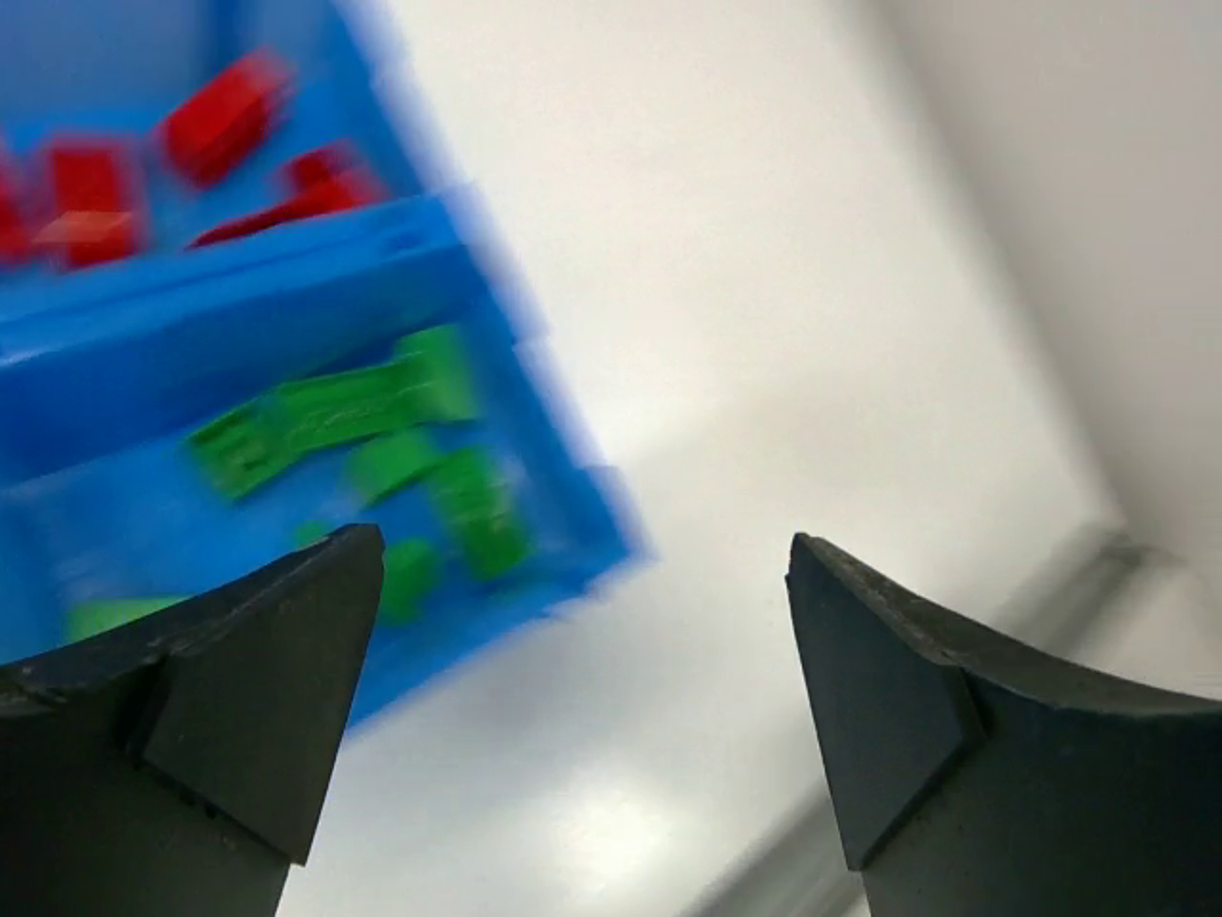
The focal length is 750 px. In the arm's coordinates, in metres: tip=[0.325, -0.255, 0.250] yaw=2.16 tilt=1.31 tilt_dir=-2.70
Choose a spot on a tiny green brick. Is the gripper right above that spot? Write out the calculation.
Tiny green brick: pixel (396, 459)
Going straight down, the gripper lands at: (413, 637)
Gap right in the image ~ 0.005 m (measured parallel to the ground, though from here the point appears left of the landing spot)
Gap up in the image ~ 0.097 m
Image right, in the arm's axes = (cos(yaw), sin(yaw)) = (cos(2.16), sin(2.16)) = (-0.556, 0.831)
Image up, in the arm's axes = (-sin(yaw), cos(yaw)) = (-0.831, -0.556)
Move = gap right * image right + gap up * image up = 0.005 * (-0.556, 0.831) + 0.097 * (-0.831, -0.556) = (-0.083, -0.050) m
Goal = tip + move = (0.325, -0.255) + (-0.083, -0.050) = (0.242, -0.305) m
Length of the move = sqrt((-0.083)**2 + (-0.050)**2) = 0.097 m
Lined up (within 0.02 m)? 0.097 >= 0.02, so no
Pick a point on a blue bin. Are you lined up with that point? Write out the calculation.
Blue bin: pixel (125, 354)
Going straight down, the gripper lands at: (413, 637)
Gap right in the image ~ -0.103 m
Gap up in the image ~ 0.082 m
Image right, in the arm's axes = (cos(yaw), sin(yaw)) = (cos(2.16), sin(2.16)) = (-0.556, 0.831)
Image up, in the arm's axes = (-sin(yaw), cos(yaw)) = (-0.831, -0.556)
Move = gap right * image right + gap up * image up = -0.103 * (-0.556, 0.831) + 0.082 * (-0.831, -0.556) = (-0.011, -0.131) m
Goal = tip + move = (0.325, -0.255) + (-0.011, -0.131) = (0.314, -0.386) m
Length of the move = sqrt((-0.011)**2 + (-0.131)**2) = 0.131 m
Lined up (within 0.02 m)? 0.131 >= 0.02, so no
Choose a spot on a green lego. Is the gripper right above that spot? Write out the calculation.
Green lego: pixel (243, 449)
Going straight down, the gripper lands at: (413, 637)
Gap right in the image ~ -0.062 m
Gap up in the image ~ 0.087 m
Image right, in the arm's axes = (cos(yaw), sin(yaw)) = (cos(2.16), sin(2.16)) = (-0.556, 0.831)
Image up, in the arm's axes = (-sin(yaw), cos(yaw)) = (-0.831, -0.556)
Move = gap right * image right + gap up * image up = -0.062 * (-0.556, 0.831) + 0.087 * (-0.831, -0.556) = (-0.038, -0.100) m
Goal = tip + move = (0.325, -0.255) + (-0.038, -0.100) = (0.287, -0.355) m
Length of the move = sqrt((-0.038)**2 + (-0.100)**2) = 0.107 m
Lined up (within 0.02 m)? 0.107 >= 0.02, so no
